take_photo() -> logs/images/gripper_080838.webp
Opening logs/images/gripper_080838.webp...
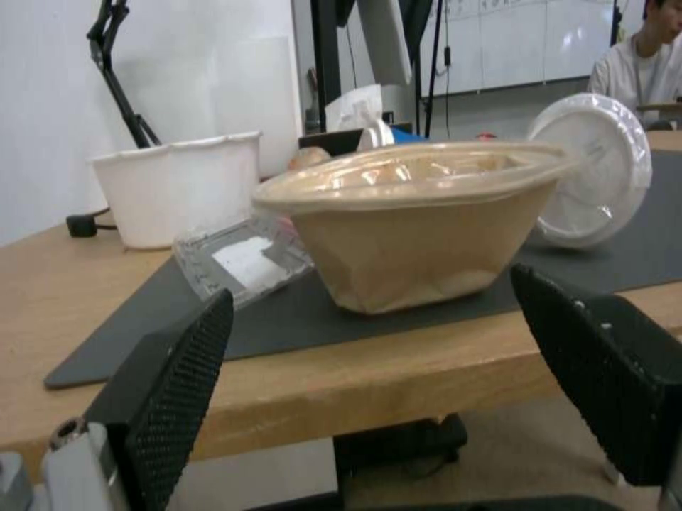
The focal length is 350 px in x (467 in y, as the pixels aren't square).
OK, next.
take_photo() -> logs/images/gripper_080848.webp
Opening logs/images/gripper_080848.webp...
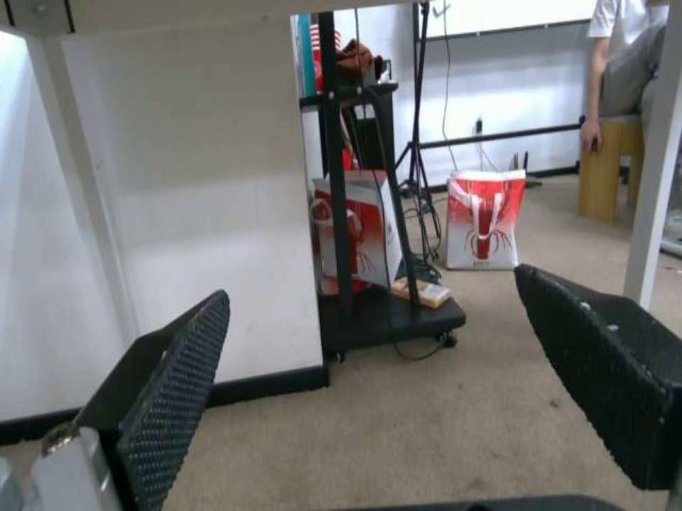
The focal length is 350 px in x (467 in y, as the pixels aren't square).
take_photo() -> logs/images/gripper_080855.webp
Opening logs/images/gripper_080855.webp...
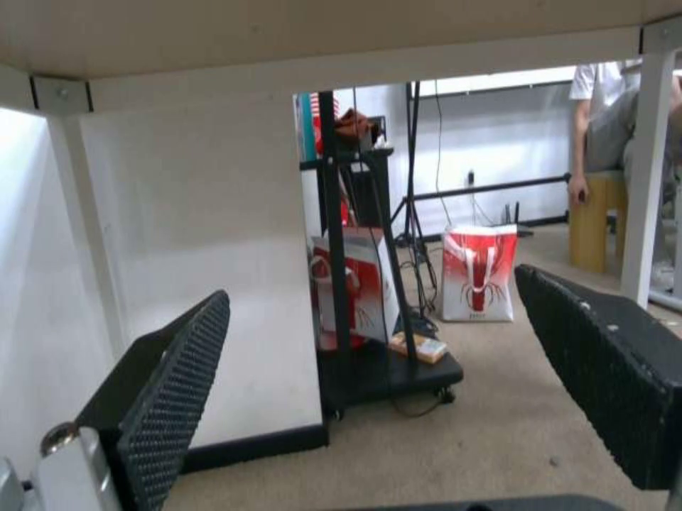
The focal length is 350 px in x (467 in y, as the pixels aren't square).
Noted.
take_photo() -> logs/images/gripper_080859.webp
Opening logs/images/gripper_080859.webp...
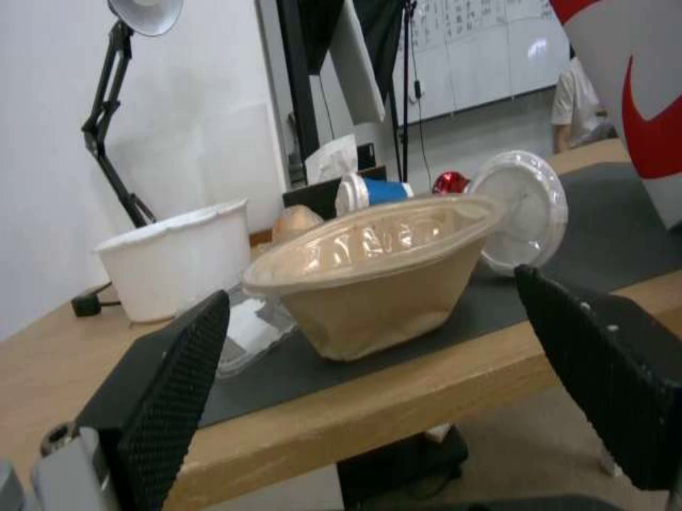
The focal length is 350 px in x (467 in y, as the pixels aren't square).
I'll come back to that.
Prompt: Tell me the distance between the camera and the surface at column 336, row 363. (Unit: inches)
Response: Approx. 10.4 in

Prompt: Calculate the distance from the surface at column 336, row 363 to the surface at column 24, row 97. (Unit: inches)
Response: Approx. 34.4 in

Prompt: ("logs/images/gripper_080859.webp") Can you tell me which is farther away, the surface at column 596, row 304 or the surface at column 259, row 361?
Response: The surface at column 259, row 361

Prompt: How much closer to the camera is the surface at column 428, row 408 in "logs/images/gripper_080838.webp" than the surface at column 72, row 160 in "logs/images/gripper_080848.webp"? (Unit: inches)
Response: 18.6 in

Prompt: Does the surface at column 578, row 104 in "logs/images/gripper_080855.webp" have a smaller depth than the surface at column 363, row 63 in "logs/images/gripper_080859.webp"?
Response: Nope

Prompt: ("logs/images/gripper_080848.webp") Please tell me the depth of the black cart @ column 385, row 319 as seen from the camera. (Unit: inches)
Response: Approx. 40.1 in

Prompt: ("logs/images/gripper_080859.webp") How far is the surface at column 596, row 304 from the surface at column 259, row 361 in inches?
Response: Approx. 9.9 in

